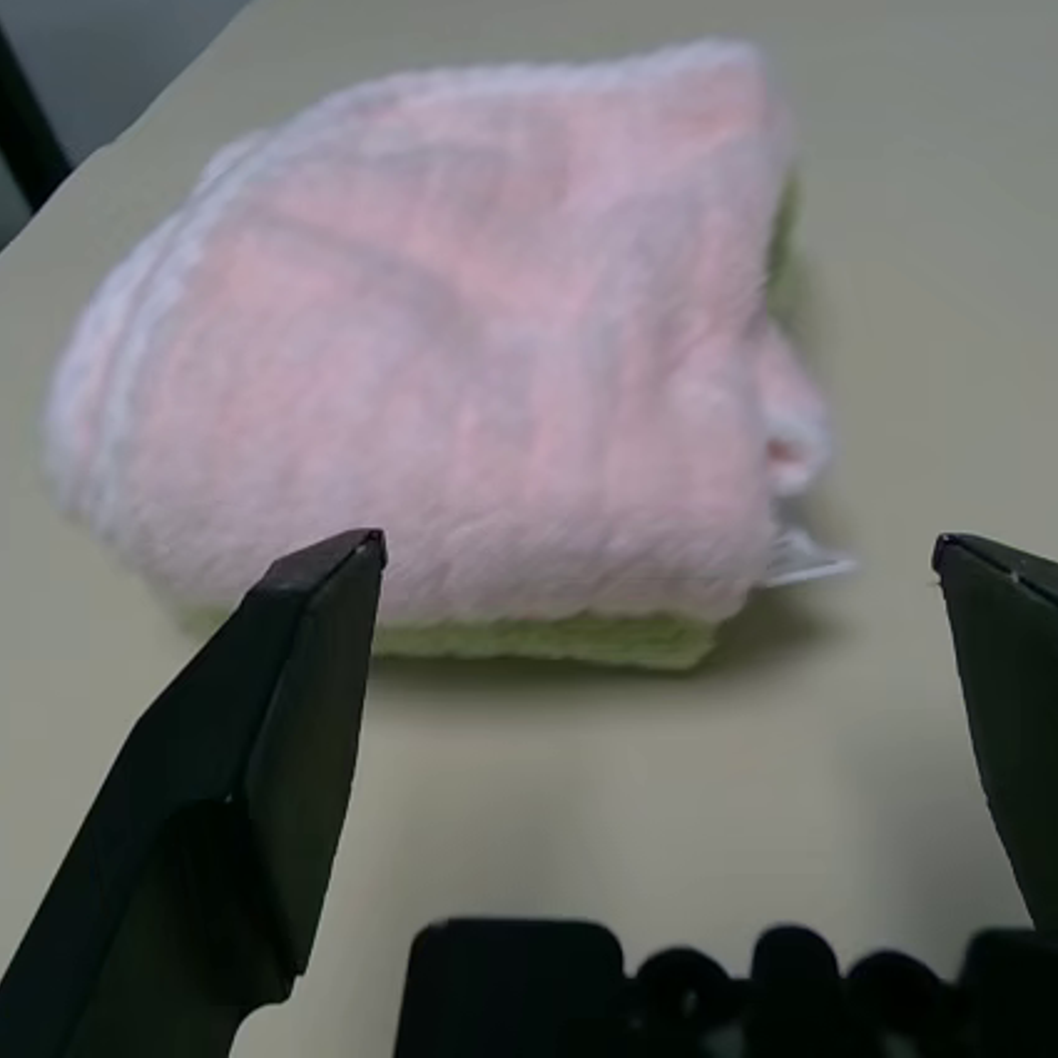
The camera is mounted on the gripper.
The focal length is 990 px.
<question>The towel seen at column 471, row 337: how wide?</question>
<answer>roughly 15 centimetres</answer>
<question>What is the depth value of the towel seen at column 471, row 337?</question>
<answer>roughly 18 centimetres</answer>
